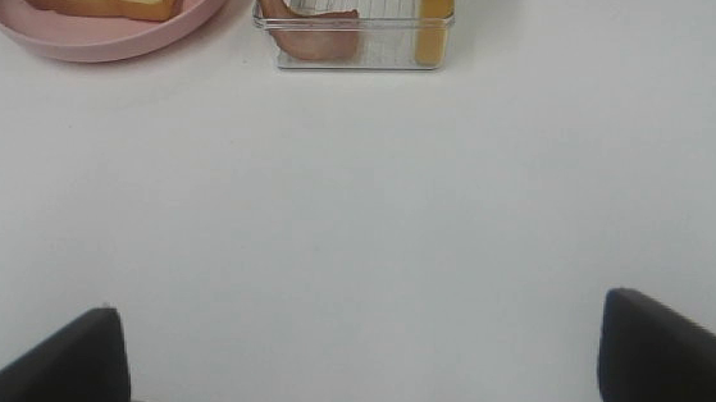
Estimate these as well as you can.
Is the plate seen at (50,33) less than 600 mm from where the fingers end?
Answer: yes
